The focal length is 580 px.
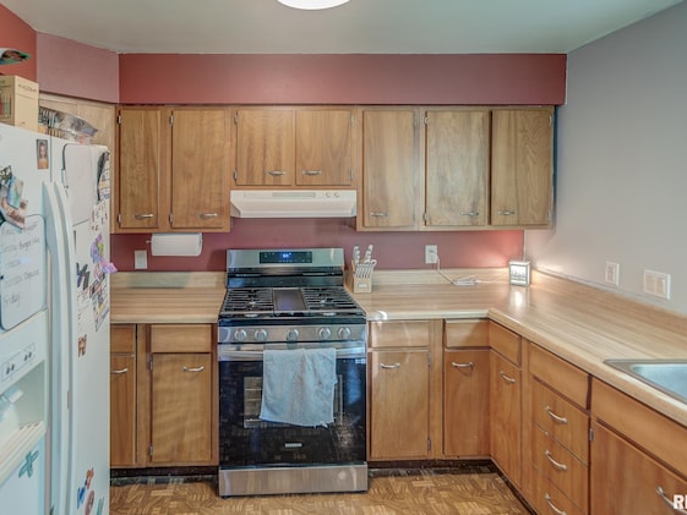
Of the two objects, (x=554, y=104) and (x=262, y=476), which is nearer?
(x=262, y=476)

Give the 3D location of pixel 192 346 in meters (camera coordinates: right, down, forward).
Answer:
(-0.74, 0.44, 2.85)

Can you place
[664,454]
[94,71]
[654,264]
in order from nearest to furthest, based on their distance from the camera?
[664,454] < [654,264] < [94,71]

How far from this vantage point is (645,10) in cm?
248

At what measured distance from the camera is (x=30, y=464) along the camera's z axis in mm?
1361

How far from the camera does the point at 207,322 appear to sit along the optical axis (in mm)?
2826

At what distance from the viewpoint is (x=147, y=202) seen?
126 inches

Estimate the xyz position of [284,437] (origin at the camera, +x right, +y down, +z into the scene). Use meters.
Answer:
(-0.28, 0.87, 2.79)

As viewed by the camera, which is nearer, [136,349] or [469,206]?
[136,349]

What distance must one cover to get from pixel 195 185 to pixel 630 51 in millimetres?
2274

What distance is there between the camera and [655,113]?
8.23ft

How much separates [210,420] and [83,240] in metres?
1.45

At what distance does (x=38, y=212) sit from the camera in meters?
1.38

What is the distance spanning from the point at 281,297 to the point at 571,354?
163cm

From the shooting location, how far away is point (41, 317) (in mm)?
1393

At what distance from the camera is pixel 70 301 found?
58.7 inches

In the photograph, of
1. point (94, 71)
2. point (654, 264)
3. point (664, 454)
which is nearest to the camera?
point (664, 454)

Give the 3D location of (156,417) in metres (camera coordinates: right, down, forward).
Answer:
(-0.93, 0.80, 2.88)

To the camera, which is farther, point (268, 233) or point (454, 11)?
point (268, 233)

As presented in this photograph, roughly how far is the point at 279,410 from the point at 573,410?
1.31m

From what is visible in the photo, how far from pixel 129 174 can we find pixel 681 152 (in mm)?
2674

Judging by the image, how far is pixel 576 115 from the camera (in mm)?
3180

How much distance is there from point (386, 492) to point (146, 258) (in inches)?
75.7
